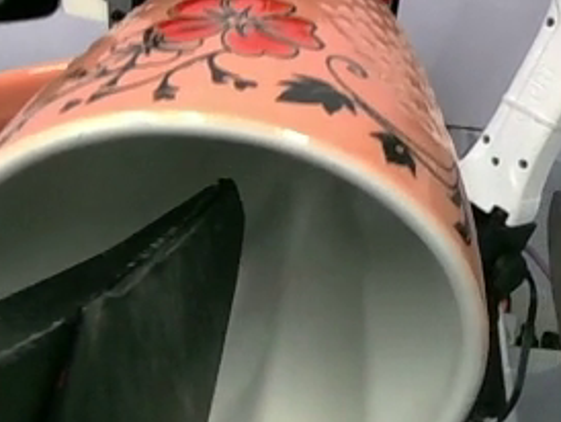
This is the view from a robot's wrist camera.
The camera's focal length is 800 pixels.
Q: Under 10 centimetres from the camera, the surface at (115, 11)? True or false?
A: false
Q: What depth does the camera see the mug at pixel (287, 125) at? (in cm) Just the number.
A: 9.8
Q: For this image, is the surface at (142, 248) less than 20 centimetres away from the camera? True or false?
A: true
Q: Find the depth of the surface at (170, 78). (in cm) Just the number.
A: 10.4
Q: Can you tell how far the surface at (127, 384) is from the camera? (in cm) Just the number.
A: 10.4
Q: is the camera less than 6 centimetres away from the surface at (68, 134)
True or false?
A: false
